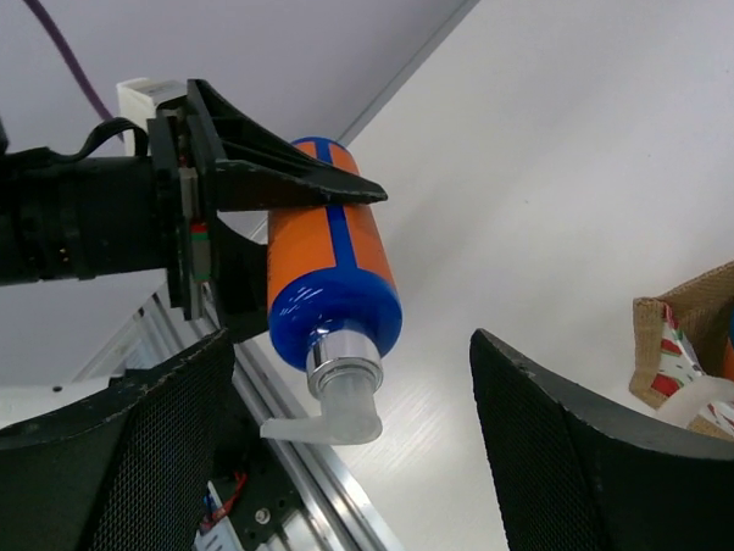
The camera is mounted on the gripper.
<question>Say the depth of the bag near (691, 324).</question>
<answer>around 242 mm</answer>
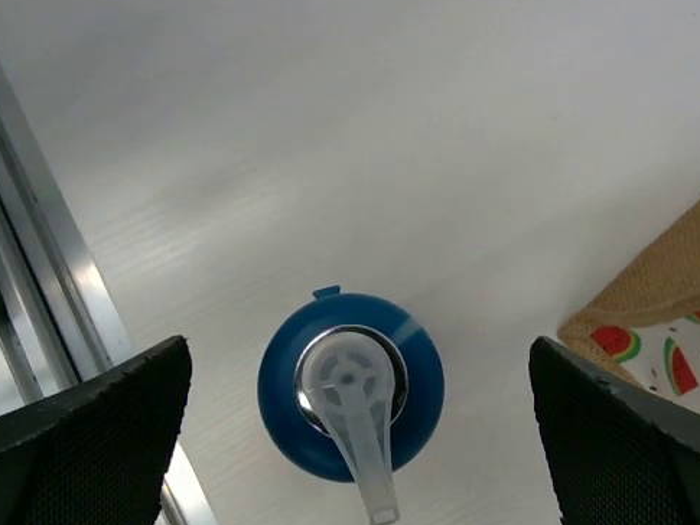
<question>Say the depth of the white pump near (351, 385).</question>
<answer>around 130 mm</answer>
